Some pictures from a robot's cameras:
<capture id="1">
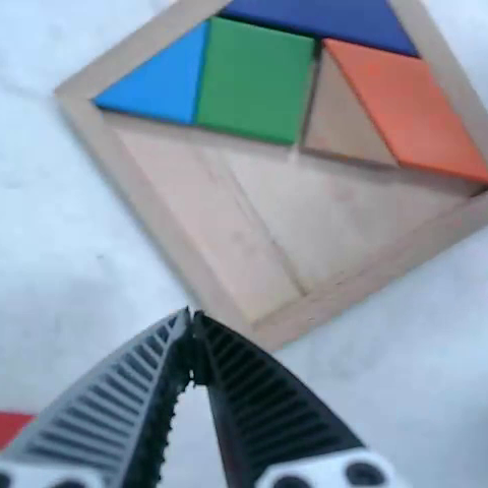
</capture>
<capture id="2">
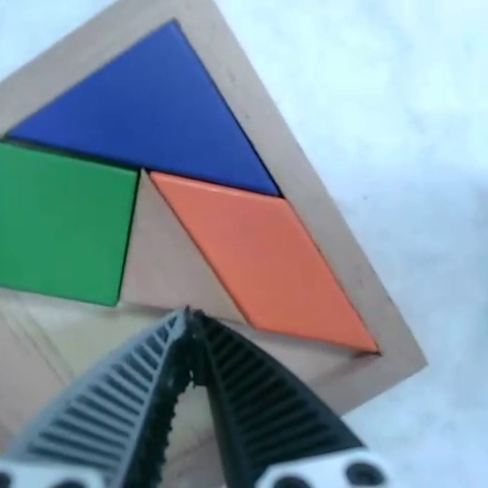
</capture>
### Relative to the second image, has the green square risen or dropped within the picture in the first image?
risen

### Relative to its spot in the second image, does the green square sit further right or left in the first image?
right

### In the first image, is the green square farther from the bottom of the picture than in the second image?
yes

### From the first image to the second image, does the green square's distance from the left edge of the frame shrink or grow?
shrink

